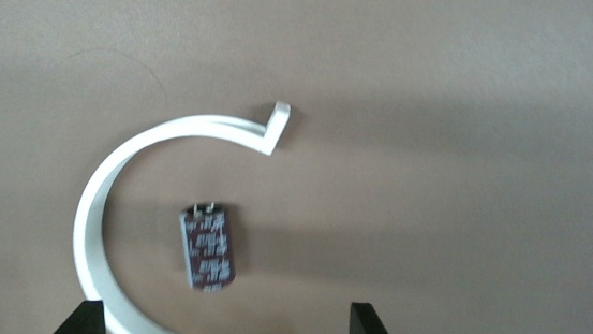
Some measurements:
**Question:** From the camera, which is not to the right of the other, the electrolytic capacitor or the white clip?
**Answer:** the white clip

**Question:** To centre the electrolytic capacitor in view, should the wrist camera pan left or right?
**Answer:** left

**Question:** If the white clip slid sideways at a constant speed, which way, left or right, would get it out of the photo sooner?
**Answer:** left

